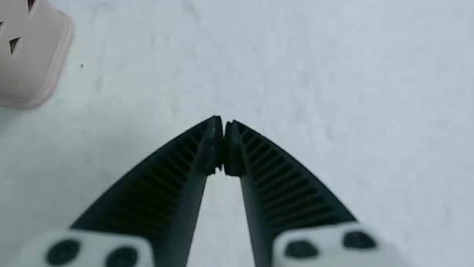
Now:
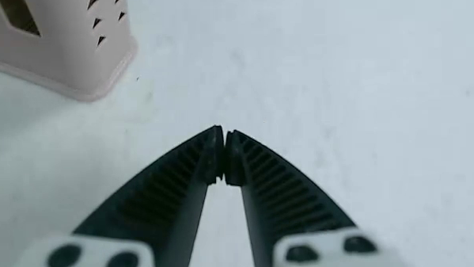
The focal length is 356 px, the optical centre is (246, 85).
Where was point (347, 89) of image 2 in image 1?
[324, 20]
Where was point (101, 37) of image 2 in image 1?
[13, 40]
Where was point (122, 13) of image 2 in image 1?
[31, 0]
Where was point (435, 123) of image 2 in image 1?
[429, 38]
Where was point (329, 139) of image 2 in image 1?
[309, 86]
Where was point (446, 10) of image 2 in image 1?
out of view
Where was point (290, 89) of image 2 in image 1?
[258, 35]
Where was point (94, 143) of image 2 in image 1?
[52, 152]
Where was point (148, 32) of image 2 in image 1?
[81, 4]
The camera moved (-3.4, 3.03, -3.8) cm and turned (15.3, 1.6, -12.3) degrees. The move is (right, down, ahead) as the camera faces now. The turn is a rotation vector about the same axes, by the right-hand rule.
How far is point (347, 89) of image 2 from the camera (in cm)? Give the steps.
Same point in image 1: (324, 20)
Lens distortion: small
Without the rotation = (324, 20) rotated by (-15.3, -1.6, 12.3) degrees = (315, 132)
Disparity in y = 132 - 89 = 43 px
Pixels from centre = 132 - 85 = 47 px
Depth = (focal length * move down - pixels from centre * move ahead) / disparity = (356 * 3.03 - 47 * (-3.8)) / 43 = (1078.68 - (-178.6)) / 43 = 1257.28 / 43 = 29.2 cm
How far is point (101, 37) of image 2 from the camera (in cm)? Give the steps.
Same point in image 1: (13, 40)
Lens distortion: small
Without the rotation = (13, 40) rotated by (-15.3, -1.6, 12.3) degrees = (7, 85)
Disparity in x = 7 - 101 = -94 px
Pixels from centre = 7 - 246 = -239 px
Depth = (focal length * move right - pixels from centre * move ahead) / disparity = (356 * (-3.4) - (-239) * (-3.8)) / (-94) = (-1210.4 - 908.2) / (-94) = -2118.6 / (-94) = 22.5 cm
